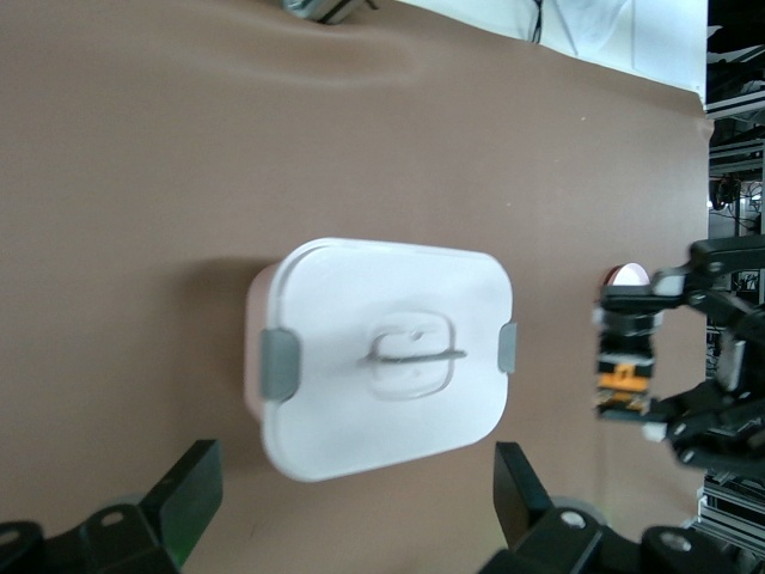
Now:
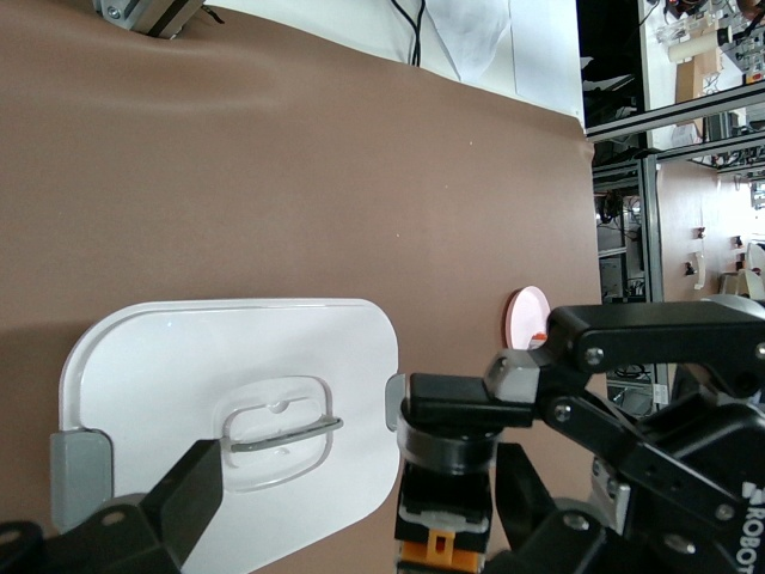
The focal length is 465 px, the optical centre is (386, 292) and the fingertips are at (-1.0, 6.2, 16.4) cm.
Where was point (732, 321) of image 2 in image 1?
out of view
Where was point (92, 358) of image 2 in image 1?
[292, 275]
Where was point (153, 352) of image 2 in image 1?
[331, 277]
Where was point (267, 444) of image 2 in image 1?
[409, 361]
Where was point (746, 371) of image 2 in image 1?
out of view
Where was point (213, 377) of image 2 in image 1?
[370, 303]
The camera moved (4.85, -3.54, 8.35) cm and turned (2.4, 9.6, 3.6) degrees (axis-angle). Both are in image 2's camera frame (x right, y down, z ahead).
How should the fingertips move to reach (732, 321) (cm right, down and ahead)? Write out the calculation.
Same point in image 1: out of view, so can't triangulate
Depth ≈ 16.8 cm
Right of the camera ≈ 12.7 cm
Down from the camera ≈ 1.1 cm
Offset = (right, down, depth) - fingertips = (12.7, 1.1, 16.8) - (-1.0, 6.2, 16.4) = (13.7, -5.1, 0.4) cm
Between the fingers? no
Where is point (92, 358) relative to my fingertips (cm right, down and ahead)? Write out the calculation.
Same point in image 1: (292, 275)
Lens distortion: small
With the camera's turn undone = (292, 275) rotated by (-2.4, -9.6, -3.6) degrees = (207, 303)
Disparity in x = 207 - 92 = 115 px
Pixels from centre = 207 - 386 = -179 px
Depth = (focal length * move right - pixels from centre * move ahead) / disparity = (465 * 4.85 - (-179) * 8.35) / 115 = (2255.25 - (-1494.65)) / 115 = 3749.9 / 115 = 32.6 cm
Right of the camera ≈ -20.8 cm
Down from the camera ≈ 4.7 cm
Offset = (right, down, depth) - fingertips = (-20.8, 4.7, 32.6) - (-1.0, 6.2, 16.4) = (-19.8, -1.5, 16.2) cm
Between the fingers? no
